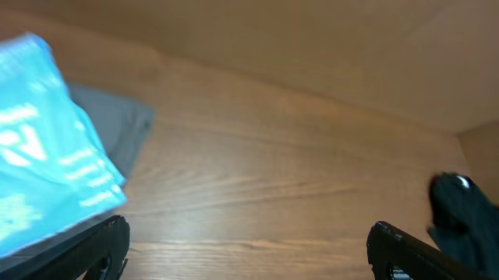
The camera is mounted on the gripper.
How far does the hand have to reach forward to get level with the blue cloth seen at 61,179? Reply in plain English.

Along where the gripper points, the separation between its tips and the blue cloth seen at 61,179 is 18.4 cm.

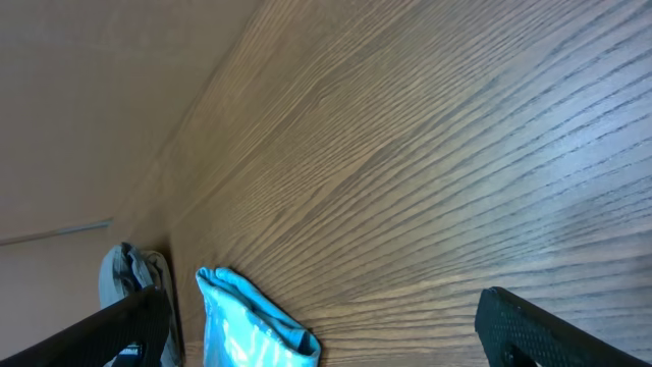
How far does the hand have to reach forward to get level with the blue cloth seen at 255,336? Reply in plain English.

Along where the gripper points, the separation between its tips and the blue cloth seen at 255,336 is 21.7 cm.

